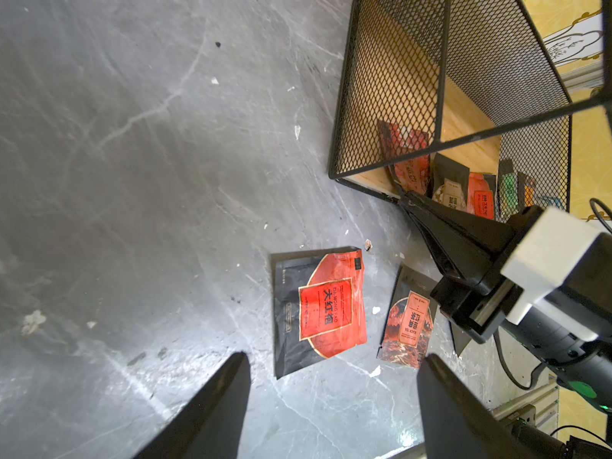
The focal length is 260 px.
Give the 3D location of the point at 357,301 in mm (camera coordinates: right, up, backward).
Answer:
(46, -59, -223)

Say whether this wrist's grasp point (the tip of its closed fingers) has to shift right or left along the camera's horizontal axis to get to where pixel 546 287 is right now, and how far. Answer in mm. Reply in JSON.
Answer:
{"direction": "right", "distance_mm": 132}

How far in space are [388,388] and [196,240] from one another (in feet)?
0.727

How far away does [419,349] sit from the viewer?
10.77 inches

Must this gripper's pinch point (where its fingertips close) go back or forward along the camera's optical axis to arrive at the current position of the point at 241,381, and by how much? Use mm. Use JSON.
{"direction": "forward", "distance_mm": 61}

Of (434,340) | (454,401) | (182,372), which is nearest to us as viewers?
(454,401)

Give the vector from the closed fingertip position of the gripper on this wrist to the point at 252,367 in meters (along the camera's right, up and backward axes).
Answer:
(-0.044, -0.038, -0.081)

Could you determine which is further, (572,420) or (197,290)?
(572,420)

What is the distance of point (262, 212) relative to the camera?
179 mm

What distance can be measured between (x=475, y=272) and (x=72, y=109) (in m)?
0.244

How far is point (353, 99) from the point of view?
195 mm

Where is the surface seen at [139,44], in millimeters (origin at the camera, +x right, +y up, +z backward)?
(-87, 92, -142)

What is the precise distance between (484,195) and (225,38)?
0.328 metres

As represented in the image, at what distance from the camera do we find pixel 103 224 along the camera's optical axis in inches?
5.37

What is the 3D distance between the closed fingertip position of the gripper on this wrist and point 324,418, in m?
0.147

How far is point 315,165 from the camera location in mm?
202

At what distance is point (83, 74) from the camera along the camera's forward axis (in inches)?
5.16

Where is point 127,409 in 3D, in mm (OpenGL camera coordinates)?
(-90, -86, -143)

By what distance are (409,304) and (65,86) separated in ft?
0.955

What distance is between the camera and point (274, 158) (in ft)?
0.600

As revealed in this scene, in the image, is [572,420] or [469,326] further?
[572,420]

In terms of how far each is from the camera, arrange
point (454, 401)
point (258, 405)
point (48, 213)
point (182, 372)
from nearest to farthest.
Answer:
point (454, 401), point (48, 213), point (182, 372), point (258, 405)

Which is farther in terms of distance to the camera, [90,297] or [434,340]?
[434,340]

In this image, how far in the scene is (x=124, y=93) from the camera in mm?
139

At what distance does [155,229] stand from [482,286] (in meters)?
0.204

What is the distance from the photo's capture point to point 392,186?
229 millimetres

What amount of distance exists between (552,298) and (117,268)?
0.242 meters
